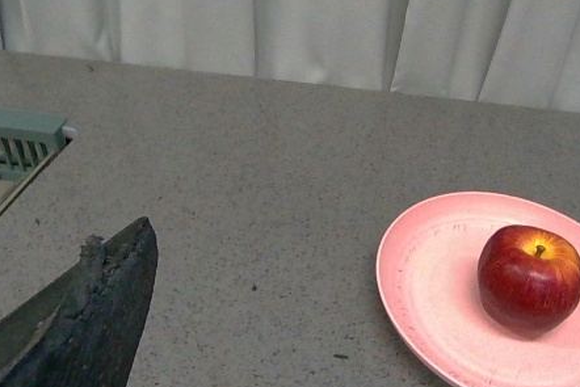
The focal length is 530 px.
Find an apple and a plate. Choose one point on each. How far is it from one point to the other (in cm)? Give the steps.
Apple: at (530, 278), depth: about 38.0 cm
Plate: at (563, 375), depth: about 38.9 cm
Gap in the image plane: about 8.1 cm
Depth gap = 38.9 - 38.0 = 0.9 cm
Straight-line distance = sqrt(gap in the image plane^2 + depth gap^2) = sqrt(8.1^2 + 0.9^2) = 8.1 cm
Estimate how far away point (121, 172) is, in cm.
56.6
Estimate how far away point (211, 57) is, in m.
0.767
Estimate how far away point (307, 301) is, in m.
0.434
